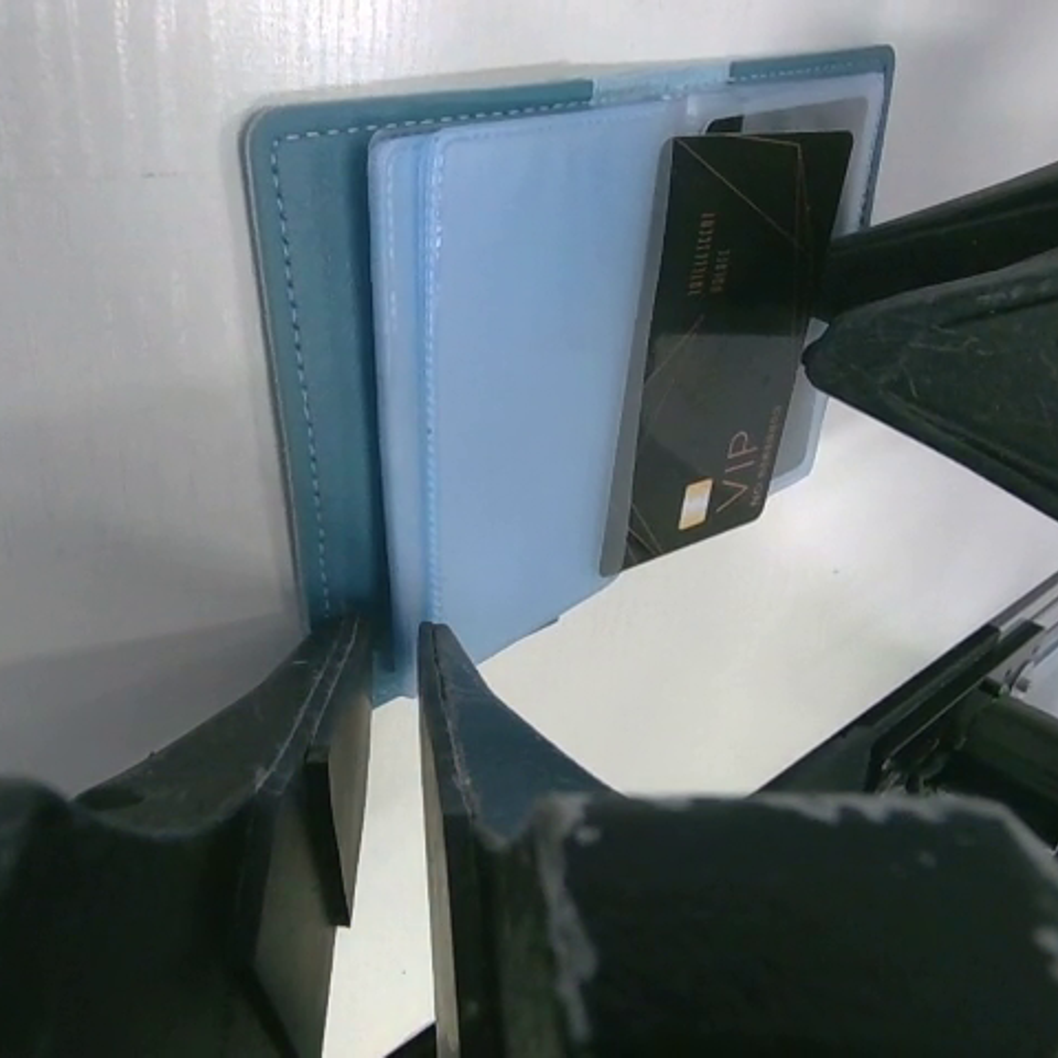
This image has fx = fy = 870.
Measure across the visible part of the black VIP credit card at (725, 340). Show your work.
Real span ≈ 8.2 cm
Opposite edges: (689, 543), (762, 135)
Apparent span = √((762 - 689)² + (543 - 135)²) = 414 px
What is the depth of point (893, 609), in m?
0.335
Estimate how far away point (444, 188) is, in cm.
11.6
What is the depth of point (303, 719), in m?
0.096
